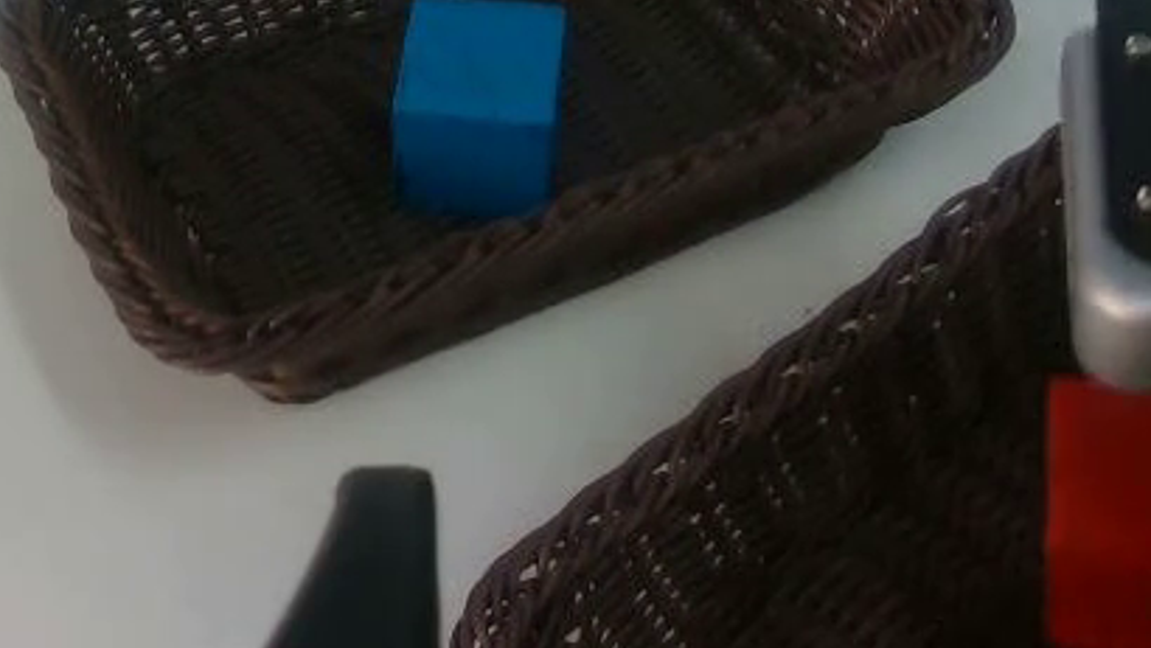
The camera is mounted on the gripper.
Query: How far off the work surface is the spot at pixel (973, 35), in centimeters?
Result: 6.8
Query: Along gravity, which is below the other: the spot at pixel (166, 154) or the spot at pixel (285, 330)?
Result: spot at pixel (166, 154)
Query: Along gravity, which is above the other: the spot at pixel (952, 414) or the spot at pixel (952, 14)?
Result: spot at pixel (952, 14)
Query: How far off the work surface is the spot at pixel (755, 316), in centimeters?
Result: 0.0
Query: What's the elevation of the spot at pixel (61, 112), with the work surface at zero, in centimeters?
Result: 7.0
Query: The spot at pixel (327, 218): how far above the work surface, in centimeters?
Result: 1.5
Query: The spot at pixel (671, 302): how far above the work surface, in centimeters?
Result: 0.0
